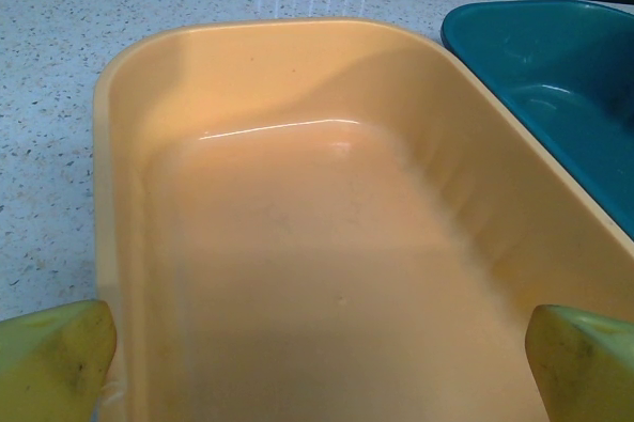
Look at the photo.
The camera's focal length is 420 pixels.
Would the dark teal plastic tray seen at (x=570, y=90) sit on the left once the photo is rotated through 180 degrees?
yes
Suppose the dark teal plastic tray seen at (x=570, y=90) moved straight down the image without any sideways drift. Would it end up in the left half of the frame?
no
